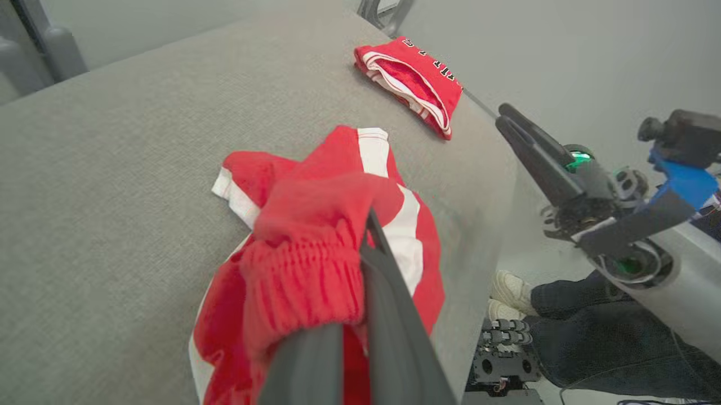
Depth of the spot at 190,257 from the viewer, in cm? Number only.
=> 21.4
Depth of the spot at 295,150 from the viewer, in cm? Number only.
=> 30.1
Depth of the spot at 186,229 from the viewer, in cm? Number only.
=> 22.2
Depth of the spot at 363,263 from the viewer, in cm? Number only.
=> 7.9
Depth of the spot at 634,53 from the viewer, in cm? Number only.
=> 77.5
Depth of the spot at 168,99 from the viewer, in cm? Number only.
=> 28.2
